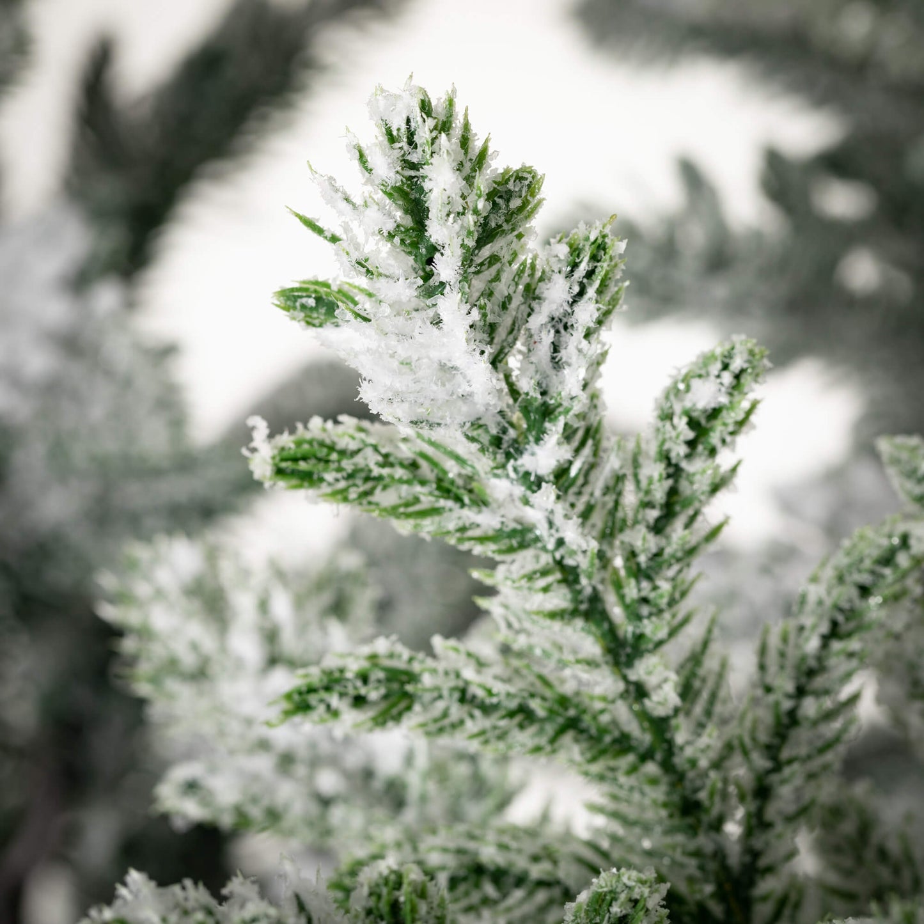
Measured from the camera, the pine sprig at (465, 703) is seven inches away.
